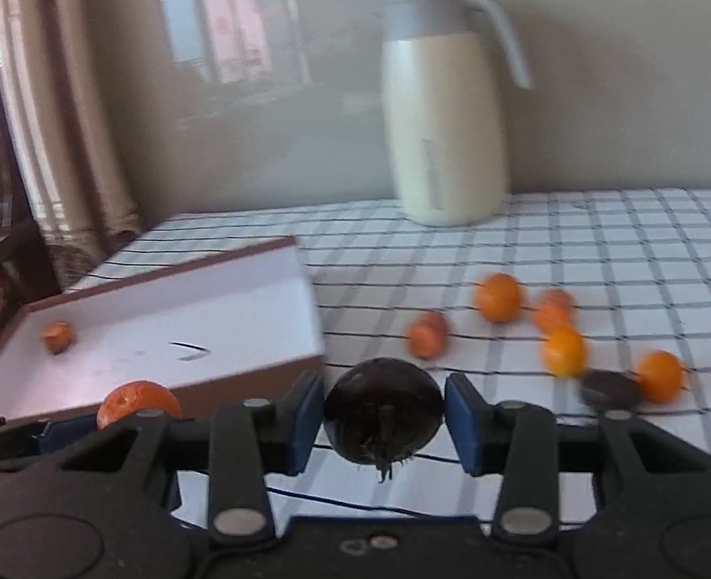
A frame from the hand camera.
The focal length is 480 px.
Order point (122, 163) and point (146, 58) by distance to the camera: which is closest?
Point (146, 58), I think.
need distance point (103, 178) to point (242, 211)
Just about 26.7 cm.
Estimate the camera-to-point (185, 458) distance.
8.8 cm.
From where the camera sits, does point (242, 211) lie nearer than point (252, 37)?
no
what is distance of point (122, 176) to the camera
It's 77.6 cm away.
